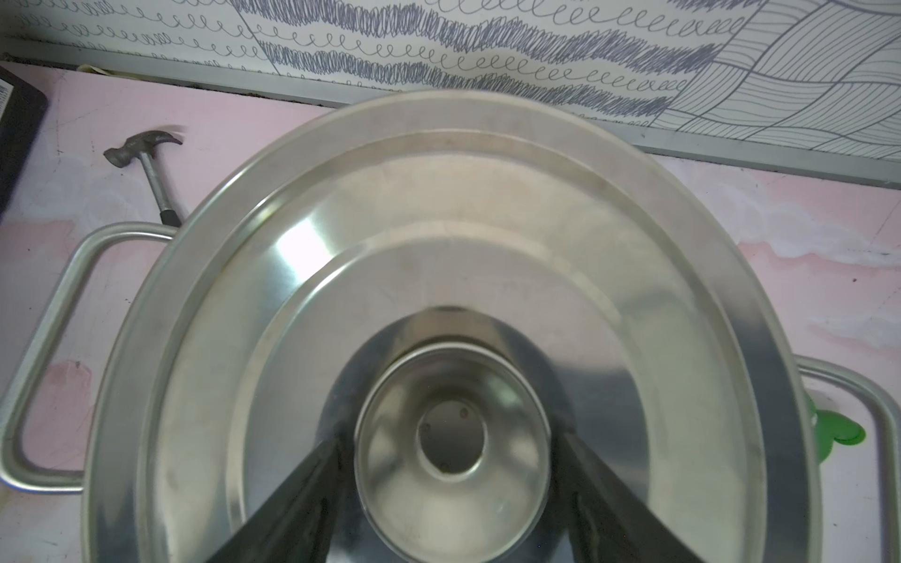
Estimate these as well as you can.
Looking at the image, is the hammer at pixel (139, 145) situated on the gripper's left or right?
left
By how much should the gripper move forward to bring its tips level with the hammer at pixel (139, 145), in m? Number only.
0.269
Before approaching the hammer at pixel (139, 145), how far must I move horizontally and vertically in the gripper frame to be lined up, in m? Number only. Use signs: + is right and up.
-0.309, 0.055
